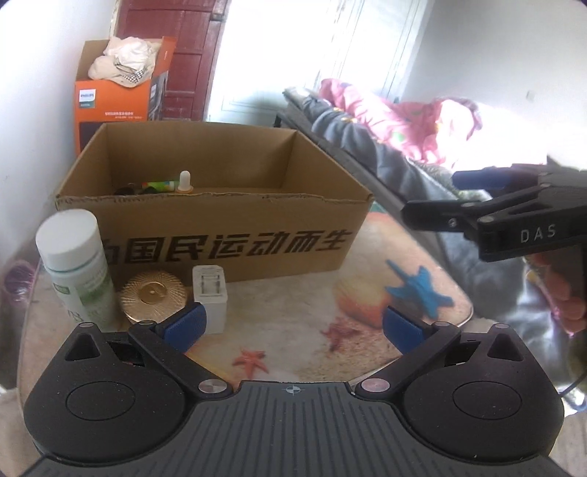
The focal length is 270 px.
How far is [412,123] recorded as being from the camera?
88.6cm

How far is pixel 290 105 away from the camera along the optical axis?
4.206 feet

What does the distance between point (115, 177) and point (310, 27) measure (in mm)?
2006

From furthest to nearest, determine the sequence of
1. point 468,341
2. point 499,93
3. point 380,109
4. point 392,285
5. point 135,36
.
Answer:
point 499,93, point 135,36, point 380,109, point 392,285, point 468,341

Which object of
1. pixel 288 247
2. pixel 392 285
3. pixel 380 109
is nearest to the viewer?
pixel 288 247

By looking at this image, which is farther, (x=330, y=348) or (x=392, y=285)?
(x=392, y=285)

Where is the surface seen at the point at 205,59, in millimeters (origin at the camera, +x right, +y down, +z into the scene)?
(-626, -1284, 1560)

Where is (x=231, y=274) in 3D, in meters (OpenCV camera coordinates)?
(-0.064, 0.033, 0.274)

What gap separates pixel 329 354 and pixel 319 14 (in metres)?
2.230

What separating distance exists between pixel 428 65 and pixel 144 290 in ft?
10.242

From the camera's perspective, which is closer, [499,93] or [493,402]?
[493,402]

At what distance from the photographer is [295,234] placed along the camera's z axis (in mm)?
268

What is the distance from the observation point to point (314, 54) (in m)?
1.759

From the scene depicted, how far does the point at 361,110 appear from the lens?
930 millimetres

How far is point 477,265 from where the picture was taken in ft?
1.332

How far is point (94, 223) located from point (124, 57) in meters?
1.327

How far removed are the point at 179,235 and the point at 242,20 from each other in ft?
6.502

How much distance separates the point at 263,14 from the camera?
1.443 m

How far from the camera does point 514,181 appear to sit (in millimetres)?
155

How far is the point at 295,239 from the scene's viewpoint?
0.273 meters

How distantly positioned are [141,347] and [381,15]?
101.63 inches

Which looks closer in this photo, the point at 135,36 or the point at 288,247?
the point at 288,247

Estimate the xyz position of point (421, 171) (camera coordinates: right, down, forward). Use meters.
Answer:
(0.313, -0.175, 0.612)
